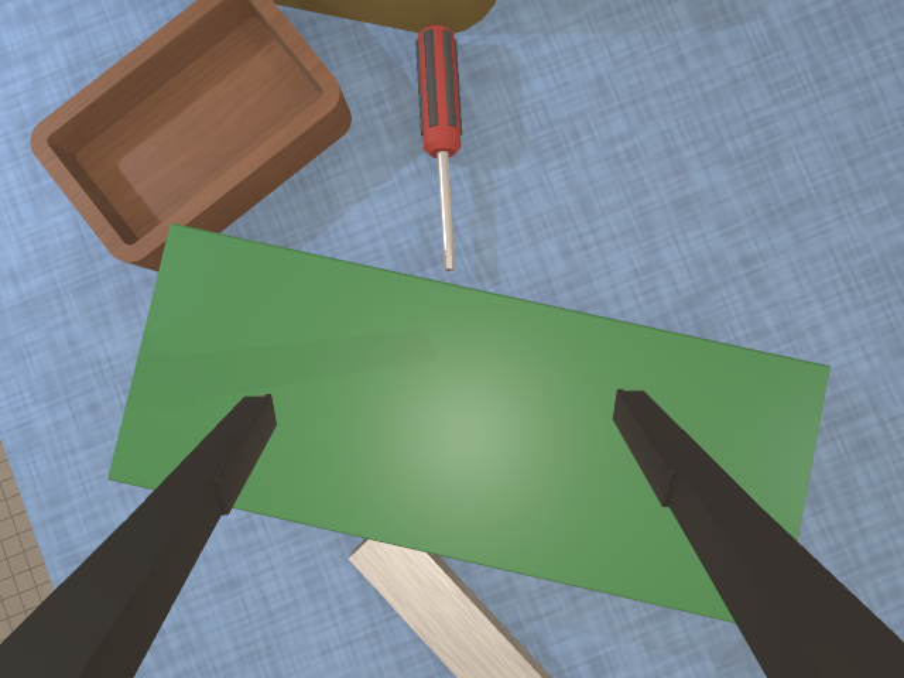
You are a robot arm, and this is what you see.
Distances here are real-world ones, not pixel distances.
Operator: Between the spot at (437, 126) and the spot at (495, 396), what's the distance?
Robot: around 0.140m
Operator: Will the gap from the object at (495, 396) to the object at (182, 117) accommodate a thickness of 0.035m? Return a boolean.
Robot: false
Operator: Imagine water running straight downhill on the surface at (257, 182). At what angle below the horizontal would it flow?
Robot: around 90 deg
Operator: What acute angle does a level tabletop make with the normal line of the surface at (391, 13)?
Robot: around 0 deg
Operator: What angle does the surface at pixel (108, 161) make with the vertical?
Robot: around 90 deg
